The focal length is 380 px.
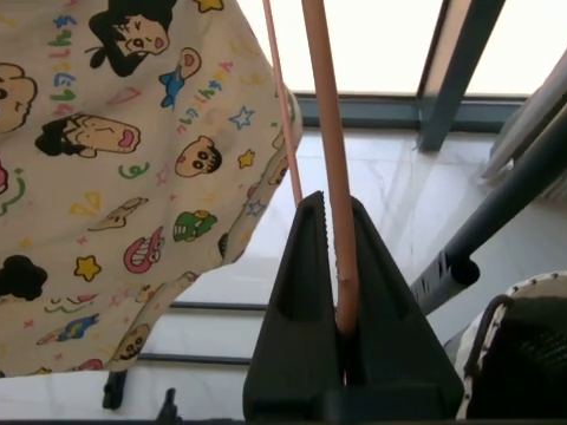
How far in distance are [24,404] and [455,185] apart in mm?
1528

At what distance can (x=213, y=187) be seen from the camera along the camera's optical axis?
1.484 feet

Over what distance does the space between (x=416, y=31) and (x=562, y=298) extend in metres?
0.86

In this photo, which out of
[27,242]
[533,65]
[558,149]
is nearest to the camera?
[558,149]

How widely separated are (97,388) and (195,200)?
3.353 feet

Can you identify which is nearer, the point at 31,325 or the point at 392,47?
the point at 31,325

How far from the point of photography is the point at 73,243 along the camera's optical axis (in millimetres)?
359

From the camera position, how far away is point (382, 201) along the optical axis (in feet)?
4.16

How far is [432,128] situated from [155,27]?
3.778ft

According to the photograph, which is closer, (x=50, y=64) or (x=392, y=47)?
(x=50, y=64)

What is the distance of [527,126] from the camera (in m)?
1.09

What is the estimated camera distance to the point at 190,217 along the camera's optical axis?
0.47 metres

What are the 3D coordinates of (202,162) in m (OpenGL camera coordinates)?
(-0.089, 0.056, -0.427)

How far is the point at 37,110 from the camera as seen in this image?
0.25 metres

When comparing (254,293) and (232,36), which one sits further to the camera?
(254,293)

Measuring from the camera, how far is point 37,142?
0.930ft

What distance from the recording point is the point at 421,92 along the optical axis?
1321mm

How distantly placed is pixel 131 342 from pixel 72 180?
309 millimetres

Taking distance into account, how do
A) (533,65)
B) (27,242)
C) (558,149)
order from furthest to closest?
(533,65) → (27,242) → (558,149)

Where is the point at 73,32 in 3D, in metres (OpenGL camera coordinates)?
(-0.134, 0.116, -0.246)

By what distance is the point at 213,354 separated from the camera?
1.19 m

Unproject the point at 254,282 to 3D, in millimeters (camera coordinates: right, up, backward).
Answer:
(-92, -227, -1235)

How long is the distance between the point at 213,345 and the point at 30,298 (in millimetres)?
907
